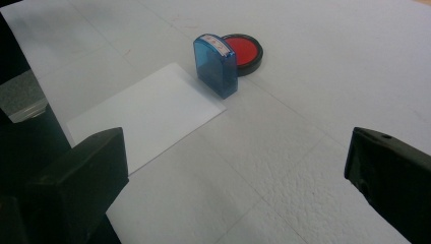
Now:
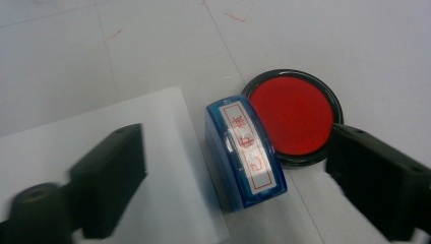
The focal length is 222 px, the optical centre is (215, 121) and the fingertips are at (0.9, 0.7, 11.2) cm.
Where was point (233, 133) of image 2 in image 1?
[207, 41]
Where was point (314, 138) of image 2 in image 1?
[250, 55]
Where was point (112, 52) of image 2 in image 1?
[130, 59]
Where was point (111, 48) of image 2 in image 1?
[128, 58]
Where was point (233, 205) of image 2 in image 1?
[222, 94]
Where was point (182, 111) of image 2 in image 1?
[181, 70]
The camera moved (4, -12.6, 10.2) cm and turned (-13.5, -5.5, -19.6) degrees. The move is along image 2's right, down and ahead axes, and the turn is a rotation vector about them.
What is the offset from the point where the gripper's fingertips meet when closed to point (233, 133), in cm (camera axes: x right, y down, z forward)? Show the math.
Match in image 1: (207, 41)
Lens distortion: small
Corrected for the turn = (207, 41) rotated by (13.5, 5.5, 19.6) degrees = (269, -19)
Disparity in y = -19 - 133 = -152 px
Pixels from centre = -19 - 121 = -140 px
Depth = (focal length * move down - pixels from centre * move ahead) / disparity = (222 * (-12.6) - (-140) * 10.2) / (-152) = (-2797.2 - (-1428)) / (-152) = -1369.2 / (-152) = 9.0 cm
Right of the camera = (x - centre x) * depth / focal length = (233 - 215) * 9.0 / 222 = 0.7 cm
Down from the camera = (y - centre y) * depth / focal length = (133 - 121) * 9.0 / 222 = 0.5 cm
Offset = (right, down, depth) - fingertips = (0.7, 0.5, 9.0) - (0.9, 0.7, 11.2) = (-0.2, -0.2, -2.2) cm
Is that point where the fingertips would close? yes
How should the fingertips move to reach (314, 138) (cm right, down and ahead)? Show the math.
Match in image 1: (250, 55)
Lens distortion: small
Corrected for the turn = (250, 55) rotated by (13.5, 5.5, 19.6) degrees = (309, 13)
Disparity in y = 13 - 138 = -125 px
Pixels from centre = 13 - 121 = -108 px
Depth = (focal length * move down - pixels from centre * move ahead) / disparity = (222 * (-12.6) - (-108) * 10.2) / (-125) = (-2797.2 - (-1101.6)) / (-125) = -1695.6 / (-125) = 13.6 cm
Right of the camera = (x - centre x) * depth / focal length = (314 - 215) * 13.6 / 222 = 6.1 cm
Down from the camera = (y - centre y) * depth / focal length = (138 - 121) * 13.6 / 222 = 1.0 cm
Offset = (right, down, depth) - fingertips = (6.1, 1.0, 13.6) - (0.9, 0.7, 11.2) = (5.2, 0.3, 2.4) cm
Is that point where the fingertips would close? no
